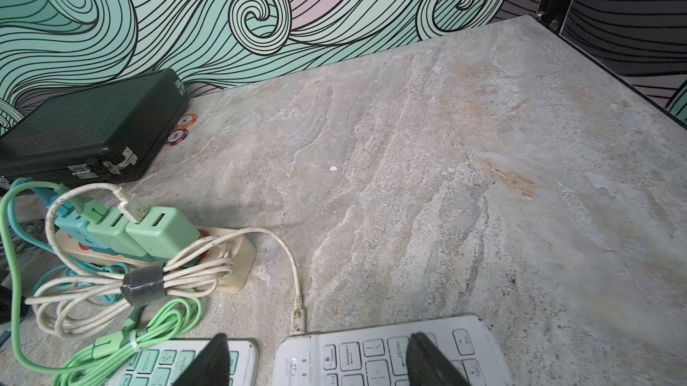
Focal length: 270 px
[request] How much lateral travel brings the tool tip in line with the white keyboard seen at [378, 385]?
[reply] 0.042 meters right
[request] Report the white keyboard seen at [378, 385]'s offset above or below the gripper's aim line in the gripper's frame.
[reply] 0.093 meters down
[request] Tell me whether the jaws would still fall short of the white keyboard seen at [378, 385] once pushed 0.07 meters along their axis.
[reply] no
